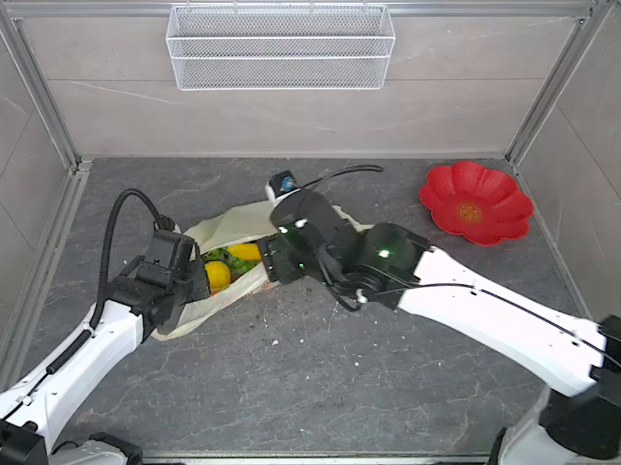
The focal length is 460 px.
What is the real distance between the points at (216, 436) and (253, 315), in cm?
23.3
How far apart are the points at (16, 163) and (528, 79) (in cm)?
118.4
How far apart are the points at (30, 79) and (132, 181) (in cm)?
32.6
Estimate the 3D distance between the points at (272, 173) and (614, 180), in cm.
74.4
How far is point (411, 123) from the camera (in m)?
1.193
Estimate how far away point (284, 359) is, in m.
0.890
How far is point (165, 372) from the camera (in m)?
0.876
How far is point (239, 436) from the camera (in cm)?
80.9
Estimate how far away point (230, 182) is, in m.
1.182
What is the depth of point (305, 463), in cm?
78.3
